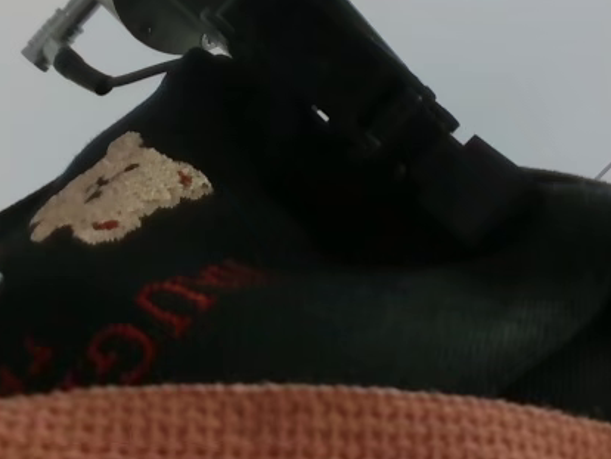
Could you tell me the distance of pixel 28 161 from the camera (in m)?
0.868

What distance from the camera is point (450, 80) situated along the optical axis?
81.8 cm

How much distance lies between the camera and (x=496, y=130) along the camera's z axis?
2.512 feet

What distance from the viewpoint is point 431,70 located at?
0.833 m

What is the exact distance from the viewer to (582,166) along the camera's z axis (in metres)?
0.719

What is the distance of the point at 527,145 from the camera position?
74.7cm

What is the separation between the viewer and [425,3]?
0.891 meters
